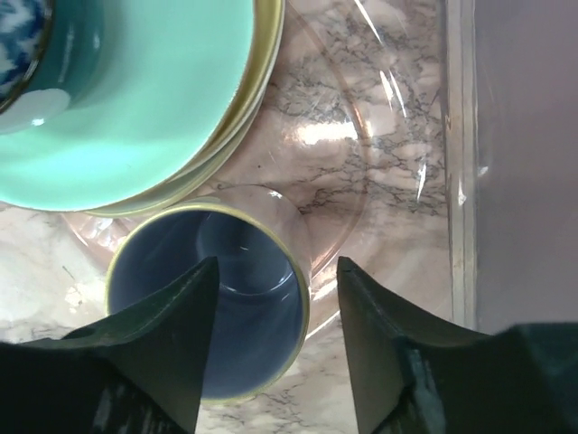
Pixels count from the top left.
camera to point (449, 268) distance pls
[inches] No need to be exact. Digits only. 10
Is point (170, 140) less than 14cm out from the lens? No
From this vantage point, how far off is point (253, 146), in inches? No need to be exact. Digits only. 10
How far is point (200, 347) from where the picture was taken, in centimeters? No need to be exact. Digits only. 12
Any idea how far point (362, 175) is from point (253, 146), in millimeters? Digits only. 79
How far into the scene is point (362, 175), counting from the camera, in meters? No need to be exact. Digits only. 0.25
